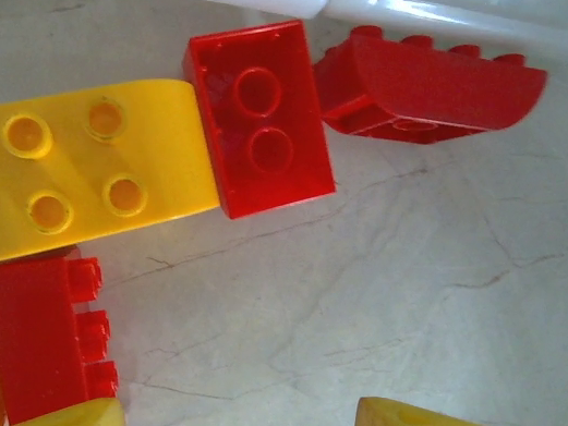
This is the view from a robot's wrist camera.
If the image were rotated 90 degrees clockwise, would the yellow brick @ 53,171 be above or below the red lego @ 250,75?
A) above
B) below
=> A)
If pixels are streamed from the bottom row upward, does the yellow brick @ 53,171 arrive before the red lego @ 250,75?
A) no
B) yes
=> B)
Suppose the yellow brick @ 53,171 and the red lego @ 250,75 swapped spots. In the image, which side of the yellow brick @ 53,171 would the red lego @ 250,75 then be on: right or left?
A) left
B) right
=> A)
